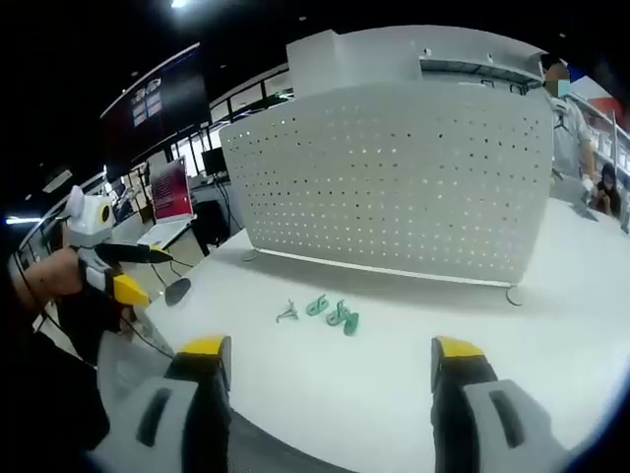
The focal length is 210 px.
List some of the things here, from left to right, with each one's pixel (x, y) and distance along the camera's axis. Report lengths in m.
laptop: [173, 214], 0.697 m
black computer mouse: [176, 291], 0.460 m
black monitor: [214, 160], 2.516 m
green plastic hook: [321, 304], 0.390 m
green plastic hook: [337, 316], 0.357 m
green plastic hook: [351, 321], 0.343 m
white pegboard: [440, 179], 0.294 m

